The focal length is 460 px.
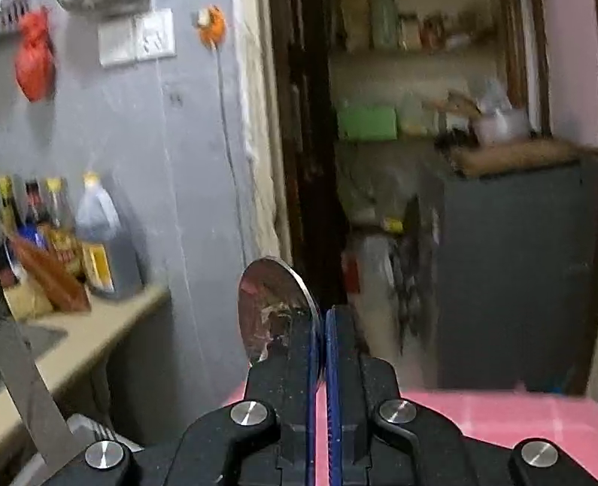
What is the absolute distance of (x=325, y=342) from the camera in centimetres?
11.5

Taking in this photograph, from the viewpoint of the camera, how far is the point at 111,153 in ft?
2.897

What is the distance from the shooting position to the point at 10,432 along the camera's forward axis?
0.495 m

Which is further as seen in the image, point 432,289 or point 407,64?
point 407,64

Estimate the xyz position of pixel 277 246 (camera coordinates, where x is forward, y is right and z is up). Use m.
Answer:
(0.887, -0.042, -0.007)

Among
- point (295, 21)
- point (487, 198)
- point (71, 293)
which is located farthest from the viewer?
point (295, 21)

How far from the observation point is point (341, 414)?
84 mm

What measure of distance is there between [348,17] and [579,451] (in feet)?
6.372

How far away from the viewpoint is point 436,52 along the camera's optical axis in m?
1.896

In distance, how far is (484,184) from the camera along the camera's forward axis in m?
1.103

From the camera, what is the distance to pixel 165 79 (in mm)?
810

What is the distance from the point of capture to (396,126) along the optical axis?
73.85 inches

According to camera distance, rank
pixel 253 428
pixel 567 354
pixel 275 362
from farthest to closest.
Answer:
pixel 567 354, pixel 275 362, pixel 253 428

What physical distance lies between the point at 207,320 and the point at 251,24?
0.599 meters

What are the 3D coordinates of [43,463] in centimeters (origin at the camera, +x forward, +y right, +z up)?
(25.5, -17.4, -15.4)

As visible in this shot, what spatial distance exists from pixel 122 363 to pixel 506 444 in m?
0.915

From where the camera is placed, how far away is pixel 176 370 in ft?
3.363

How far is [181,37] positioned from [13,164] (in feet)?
1.764

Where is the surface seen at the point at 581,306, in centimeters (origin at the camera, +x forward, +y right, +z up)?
(115.3, 81.3, -20.0)

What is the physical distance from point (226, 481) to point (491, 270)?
121.9cm

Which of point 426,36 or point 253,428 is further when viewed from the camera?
point 426,36

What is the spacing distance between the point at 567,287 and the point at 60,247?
1.297 meters

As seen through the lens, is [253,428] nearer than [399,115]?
Yes
